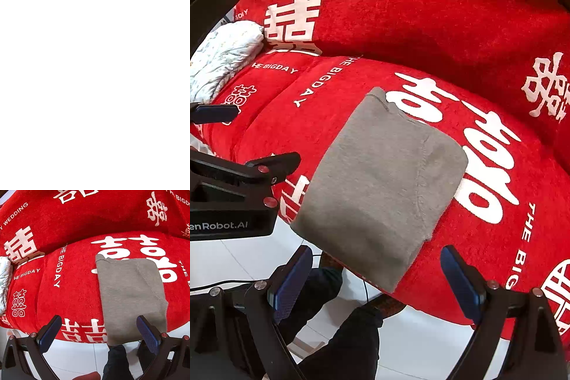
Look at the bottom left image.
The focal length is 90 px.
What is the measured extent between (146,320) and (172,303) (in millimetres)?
267

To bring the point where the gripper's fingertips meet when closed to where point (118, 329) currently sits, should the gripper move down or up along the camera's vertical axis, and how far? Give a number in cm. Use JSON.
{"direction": "down", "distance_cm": 7.7}

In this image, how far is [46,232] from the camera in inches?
14.94

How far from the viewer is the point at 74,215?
0.32m

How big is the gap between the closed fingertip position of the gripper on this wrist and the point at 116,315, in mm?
114

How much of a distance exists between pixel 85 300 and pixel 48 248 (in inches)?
16.13

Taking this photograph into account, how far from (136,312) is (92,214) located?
0.42 metres

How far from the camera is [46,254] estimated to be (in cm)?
51.3

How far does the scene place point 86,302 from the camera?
0.30 metres

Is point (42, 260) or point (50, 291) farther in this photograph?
point (42, 260)

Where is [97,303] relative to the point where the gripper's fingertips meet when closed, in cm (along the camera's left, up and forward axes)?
(-0.2, -1.8, 16.4)

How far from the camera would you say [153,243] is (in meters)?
0.34

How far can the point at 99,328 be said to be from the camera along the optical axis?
274mm

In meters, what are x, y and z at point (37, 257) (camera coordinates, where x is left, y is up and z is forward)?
(0.398, 0.195, 0.513)

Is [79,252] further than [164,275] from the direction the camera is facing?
Yes

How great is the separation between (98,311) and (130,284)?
0.429 ft

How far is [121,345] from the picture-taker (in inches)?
21.81

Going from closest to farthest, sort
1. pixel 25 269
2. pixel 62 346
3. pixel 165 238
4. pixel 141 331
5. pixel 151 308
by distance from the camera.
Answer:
pixel 141 331 → pixel 151 308 → pixel 165 238 → pixel 25 269 → pixel 62 346

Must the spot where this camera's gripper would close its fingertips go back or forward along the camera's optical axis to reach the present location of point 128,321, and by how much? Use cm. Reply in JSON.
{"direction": "forward", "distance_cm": 8.5}

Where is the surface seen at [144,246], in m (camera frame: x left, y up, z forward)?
(-0.223, 0.180, 0.344)

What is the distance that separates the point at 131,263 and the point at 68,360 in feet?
3.17

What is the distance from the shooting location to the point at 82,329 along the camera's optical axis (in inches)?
11.23

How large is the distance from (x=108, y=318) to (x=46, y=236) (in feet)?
1.65

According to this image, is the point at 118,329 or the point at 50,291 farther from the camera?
the point at 50,291

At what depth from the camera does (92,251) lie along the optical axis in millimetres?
386

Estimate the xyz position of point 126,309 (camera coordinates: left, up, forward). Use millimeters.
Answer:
(-82, -64, 222)

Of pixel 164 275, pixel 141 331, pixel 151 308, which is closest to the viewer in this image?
pixel 141 331
